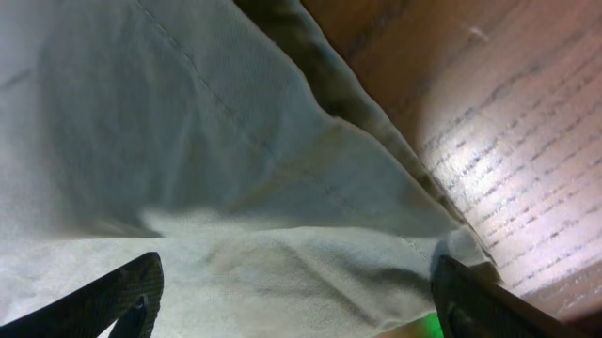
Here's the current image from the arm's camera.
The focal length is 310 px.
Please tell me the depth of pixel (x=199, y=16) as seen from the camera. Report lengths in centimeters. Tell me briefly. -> Somewhere near 8.0 cm.
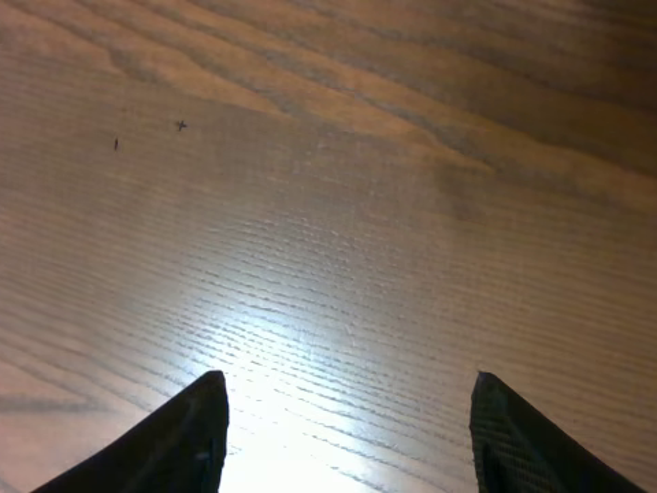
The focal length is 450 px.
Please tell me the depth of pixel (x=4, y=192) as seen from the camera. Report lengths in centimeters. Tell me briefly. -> Somewhere near 25.5 cm.
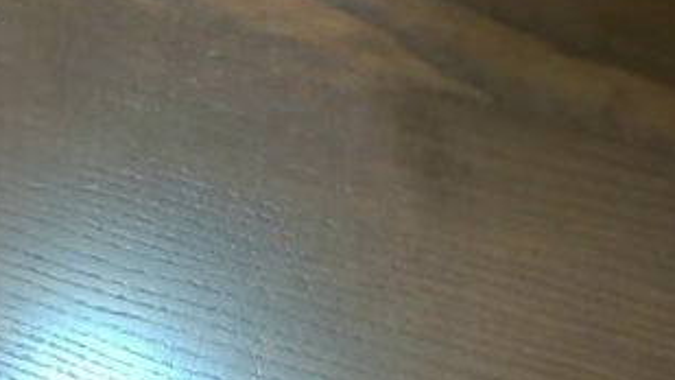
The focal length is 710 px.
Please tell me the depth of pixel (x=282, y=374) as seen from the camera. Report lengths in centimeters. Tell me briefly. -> Somewhere near 22.6 cm.
